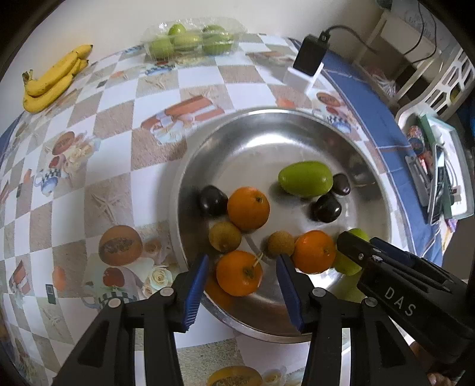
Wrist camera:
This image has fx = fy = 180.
Looking at the orange at x=239, y=273, how wide is it?
About 3.6 cm
Need the closer of the orange at x=239, y=273 and the steel bowl at x=371, y=165 to the camera.
The orange
Please determine how far apart the steel bowl at x=371, y=165 and the checked worktop at x=89, y=165 are.
About 34.5 cm
How far into the scene is the checked worktop at x=89, y=165, counting from the camera?
About 16.1 cm
